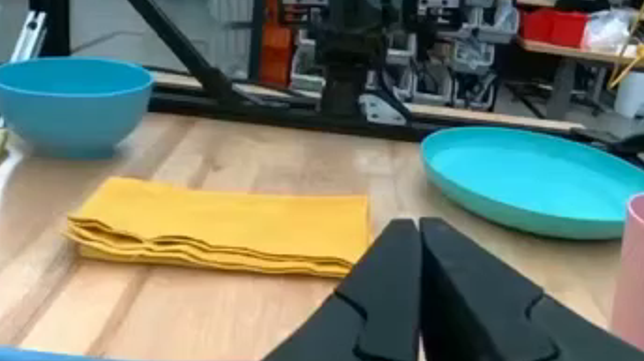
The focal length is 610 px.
| lateral correction for the cloth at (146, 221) | left 17.1 centimeters |
| the cloth along-axis offset from the gripper tips | 31.6 centimeters |
